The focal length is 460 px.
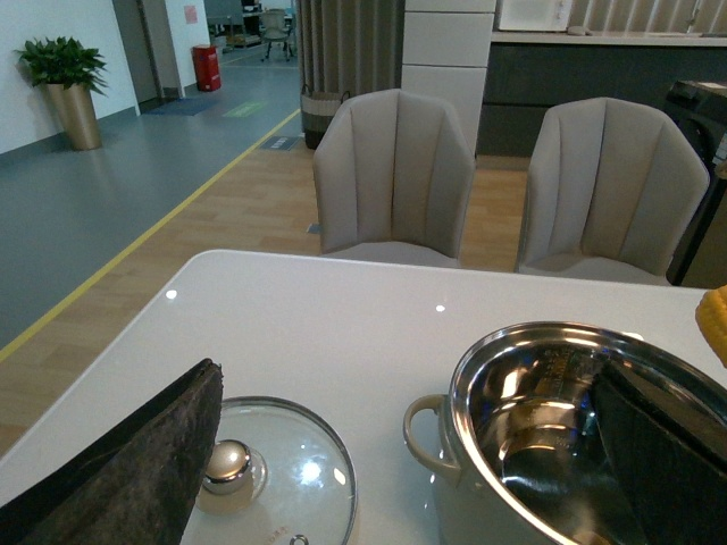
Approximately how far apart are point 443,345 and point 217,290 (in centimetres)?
38.8

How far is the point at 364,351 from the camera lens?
63.6 cm

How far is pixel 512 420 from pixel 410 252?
1.06 meters

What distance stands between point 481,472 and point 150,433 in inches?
11.04

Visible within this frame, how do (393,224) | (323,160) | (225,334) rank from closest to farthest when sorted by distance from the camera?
(225,334) → (323,160) → (393,224)

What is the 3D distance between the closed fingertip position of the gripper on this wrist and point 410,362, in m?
0.53

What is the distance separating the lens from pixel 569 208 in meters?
1.39

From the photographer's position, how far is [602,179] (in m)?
1.36

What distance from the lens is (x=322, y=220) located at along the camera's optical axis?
1.45 metres

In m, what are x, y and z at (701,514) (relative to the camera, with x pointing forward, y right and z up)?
(0.072, 0.054, -0.038)

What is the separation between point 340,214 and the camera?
4.776ft

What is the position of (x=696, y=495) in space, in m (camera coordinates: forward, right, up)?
(0.073, 0.054, -0.035)

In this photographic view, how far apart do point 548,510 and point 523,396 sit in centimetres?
10.0

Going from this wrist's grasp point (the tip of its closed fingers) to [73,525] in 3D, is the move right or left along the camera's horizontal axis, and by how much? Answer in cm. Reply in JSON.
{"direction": "left", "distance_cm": 4.6}

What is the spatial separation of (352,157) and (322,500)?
1.14 metres

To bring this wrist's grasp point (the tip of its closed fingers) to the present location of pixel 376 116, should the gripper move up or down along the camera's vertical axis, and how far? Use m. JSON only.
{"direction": "up", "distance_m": 0.516}

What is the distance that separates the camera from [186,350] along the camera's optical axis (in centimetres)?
63.8

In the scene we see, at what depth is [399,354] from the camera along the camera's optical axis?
24.87 inches

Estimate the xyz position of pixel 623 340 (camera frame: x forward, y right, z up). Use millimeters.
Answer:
(429, 248, -57)

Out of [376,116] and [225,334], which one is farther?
[376,116]

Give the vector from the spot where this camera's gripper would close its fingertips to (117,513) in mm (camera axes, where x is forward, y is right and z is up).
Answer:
(-36, -44, -13)

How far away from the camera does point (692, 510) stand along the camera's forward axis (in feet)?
0.24

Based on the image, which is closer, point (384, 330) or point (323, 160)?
point (384, 330)

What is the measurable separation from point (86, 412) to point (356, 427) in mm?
324

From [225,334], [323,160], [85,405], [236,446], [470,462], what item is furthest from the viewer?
[323,160]

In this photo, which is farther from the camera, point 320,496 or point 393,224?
point 393,224

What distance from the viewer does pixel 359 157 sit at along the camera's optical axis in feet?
4.66
